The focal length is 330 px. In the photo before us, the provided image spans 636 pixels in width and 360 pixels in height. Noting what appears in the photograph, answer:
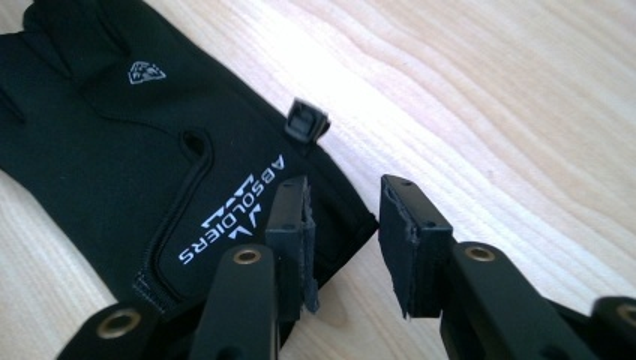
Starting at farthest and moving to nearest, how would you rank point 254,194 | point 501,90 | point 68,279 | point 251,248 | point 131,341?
point 501,90
point 68,279
point 254,194
point 251,248
point 131,341

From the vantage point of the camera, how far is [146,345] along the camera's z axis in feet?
0.164

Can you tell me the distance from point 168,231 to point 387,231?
0.279 feet

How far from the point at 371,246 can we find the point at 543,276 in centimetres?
8.1

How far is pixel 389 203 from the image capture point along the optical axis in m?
0.093

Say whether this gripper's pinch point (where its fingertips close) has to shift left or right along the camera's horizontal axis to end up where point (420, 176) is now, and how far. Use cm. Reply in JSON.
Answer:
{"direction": "right", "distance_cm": 4.3}

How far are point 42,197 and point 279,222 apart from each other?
0.421 feet

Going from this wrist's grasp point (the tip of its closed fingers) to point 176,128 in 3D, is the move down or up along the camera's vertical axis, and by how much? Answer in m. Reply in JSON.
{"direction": "up", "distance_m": 0.029}

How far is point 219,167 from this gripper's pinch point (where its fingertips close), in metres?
0.057

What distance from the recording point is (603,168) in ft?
0.551

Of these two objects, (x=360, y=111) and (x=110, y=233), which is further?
(x=360, y=111)

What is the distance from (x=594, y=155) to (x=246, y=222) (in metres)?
0.182

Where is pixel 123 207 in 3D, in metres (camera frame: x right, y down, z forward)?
(-0.074, 0.011, 0.124)

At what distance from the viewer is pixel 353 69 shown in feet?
0.601

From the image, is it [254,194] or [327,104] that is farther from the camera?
[327,104]

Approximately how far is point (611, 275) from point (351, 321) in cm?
12.4

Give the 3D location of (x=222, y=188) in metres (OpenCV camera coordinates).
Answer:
(-0.038, 0.003, 0.133)

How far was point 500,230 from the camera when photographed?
15.6 cm

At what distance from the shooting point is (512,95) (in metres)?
0.180

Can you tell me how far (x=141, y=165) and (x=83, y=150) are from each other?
3.2 cm

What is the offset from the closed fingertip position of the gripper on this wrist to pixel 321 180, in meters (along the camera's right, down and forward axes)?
(-0.007, -0.006, 0.017)

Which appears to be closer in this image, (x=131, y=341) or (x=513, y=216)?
(x=131, y=341)

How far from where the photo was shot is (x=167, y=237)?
0.125 m

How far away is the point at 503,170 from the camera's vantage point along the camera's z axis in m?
0.166

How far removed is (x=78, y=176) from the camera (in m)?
0.133

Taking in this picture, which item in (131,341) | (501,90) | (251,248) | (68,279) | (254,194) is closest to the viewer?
(131,341)

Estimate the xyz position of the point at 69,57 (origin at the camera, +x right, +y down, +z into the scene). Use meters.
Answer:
(-0.120, -0.059, 0.157)
